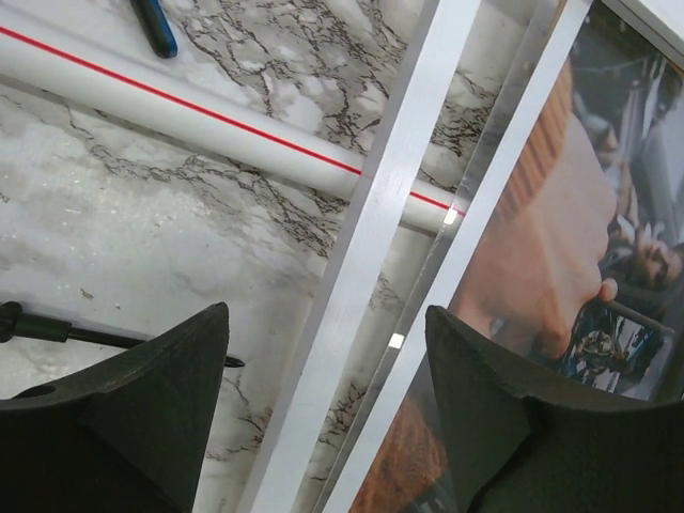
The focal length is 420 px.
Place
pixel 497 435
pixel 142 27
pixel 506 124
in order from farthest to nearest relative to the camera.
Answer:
pixel 506 124, pixel 142 27, pixel 497 435

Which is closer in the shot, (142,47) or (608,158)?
(142,47)

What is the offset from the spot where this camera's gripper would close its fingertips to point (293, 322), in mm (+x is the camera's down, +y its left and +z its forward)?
(15, 22, 83)

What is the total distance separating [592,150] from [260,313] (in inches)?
8.97

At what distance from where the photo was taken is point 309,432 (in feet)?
0.669

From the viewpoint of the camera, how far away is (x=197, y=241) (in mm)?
211

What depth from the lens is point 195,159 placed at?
0.209 m

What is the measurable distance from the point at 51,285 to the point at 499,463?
0.651 feet

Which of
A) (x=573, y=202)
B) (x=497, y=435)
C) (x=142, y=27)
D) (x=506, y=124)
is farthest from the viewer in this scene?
(x=573, y=202)

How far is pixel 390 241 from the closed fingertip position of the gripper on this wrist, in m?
0.067

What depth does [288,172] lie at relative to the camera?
0.681 feet

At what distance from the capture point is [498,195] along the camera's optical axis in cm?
24.2

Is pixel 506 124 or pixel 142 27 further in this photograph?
pixel 506 124

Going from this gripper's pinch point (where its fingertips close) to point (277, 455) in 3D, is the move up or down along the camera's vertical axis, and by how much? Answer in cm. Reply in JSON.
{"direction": "down", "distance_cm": 7.5}

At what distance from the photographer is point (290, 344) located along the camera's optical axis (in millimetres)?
232

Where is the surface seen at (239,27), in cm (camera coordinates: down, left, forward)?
(-12.1, 5.5, 21.5)

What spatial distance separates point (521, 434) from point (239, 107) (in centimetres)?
17.8

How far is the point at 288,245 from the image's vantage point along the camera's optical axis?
0.751 ft

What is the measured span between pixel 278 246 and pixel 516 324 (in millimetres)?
155

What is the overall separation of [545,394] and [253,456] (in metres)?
0.195

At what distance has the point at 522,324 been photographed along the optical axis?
26.2cm

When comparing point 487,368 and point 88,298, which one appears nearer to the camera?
point 487,368

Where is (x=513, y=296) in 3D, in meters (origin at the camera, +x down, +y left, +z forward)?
(0.022, -0.103, 0.257)

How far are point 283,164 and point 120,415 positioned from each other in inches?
5.81

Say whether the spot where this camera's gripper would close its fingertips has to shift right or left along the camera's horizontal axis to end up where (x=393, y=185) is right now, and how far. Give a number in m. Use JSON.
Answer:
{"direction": "right", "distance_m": 0.030}

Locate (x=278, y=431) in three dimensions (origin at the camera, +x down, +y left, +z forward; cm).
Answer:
(8.2, 3.3, 20.2)

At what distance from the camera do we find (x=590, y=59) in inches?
9.93
